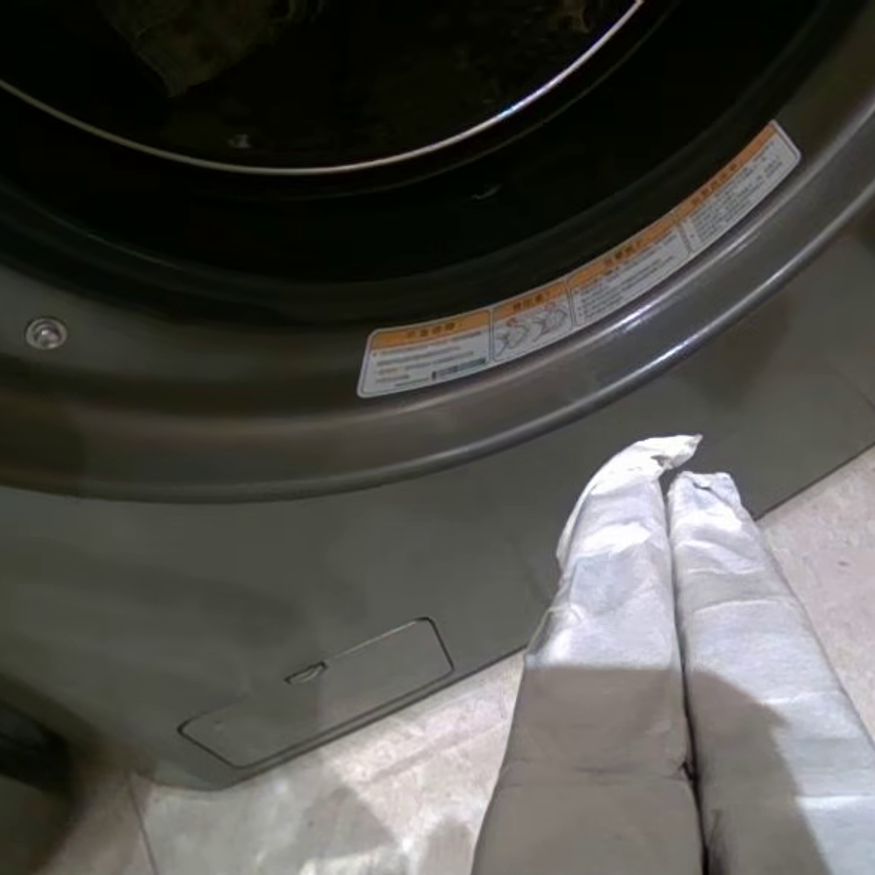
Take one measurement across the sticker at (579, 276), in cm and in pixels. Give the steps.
True size ≈ 23.9 cm
Opposite edges: (358, 393), (795, 164)
Size in the image = √((795 - 358)² + (393 - 164)²) = 493 px
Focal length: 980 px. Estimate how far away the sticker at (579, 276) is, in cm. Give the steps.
Distance from the camera = focal length · true size / size in the image = 980 · 23.9 / 493 = 47.5 cm
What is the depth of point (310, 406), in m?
0.430
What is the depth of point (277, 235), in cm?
39.6
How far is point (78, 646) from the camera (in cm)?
45.3
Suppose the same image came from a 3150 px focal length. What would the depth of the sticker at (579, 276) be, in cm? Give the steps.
Distance from the camera = focal length · true size / size in the image = 3150 · 23.9 / 493 = 152.7 cm
